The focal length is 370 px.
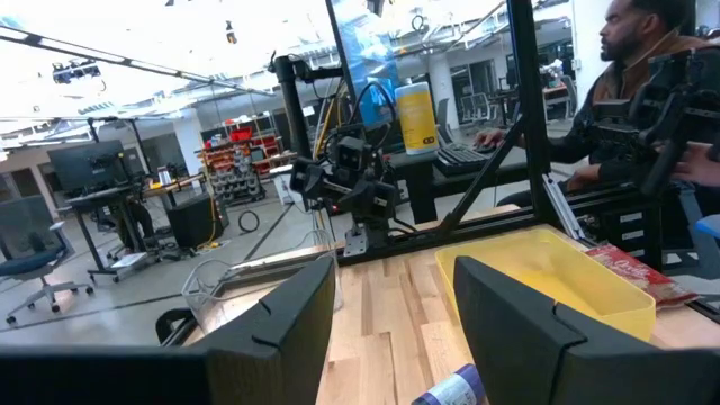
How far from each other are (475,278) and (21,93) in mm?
6043

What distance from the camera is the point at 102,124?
4.683 metres

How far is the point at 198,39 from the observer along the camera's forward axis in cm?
435.3

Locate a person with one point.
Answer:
(635, 59)

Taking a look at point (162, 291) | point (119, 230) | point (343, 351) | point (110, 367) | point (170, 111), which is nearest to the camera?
point (110, 367)

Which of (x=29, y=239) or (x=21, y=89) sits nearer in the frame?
(x=29, y=239)

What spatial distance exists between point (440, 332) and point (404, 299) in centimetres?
11.2

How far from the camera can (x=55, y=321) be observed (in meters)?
3.329

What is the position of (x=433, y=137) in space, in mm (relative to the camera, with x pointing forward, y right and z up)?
(1176, 228, 219)

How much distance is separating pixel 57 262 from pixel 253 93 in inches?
114.51

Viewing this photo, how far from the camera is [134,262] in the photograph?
13.517ft

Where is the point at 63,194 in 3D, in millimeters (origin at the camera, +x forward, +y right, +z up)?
(3938, -3274, 128)

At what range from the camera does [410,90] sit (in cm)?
114.0

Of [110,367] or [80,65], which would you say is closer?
[110,367]

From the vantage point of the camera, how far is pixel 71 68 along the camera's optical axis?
4392mm

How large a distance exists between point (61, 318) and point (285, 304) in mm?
4439

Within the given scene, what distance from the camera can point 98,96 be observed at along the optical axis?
14.978ft

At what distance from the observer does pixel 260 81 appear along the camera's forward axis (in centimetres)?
482.2
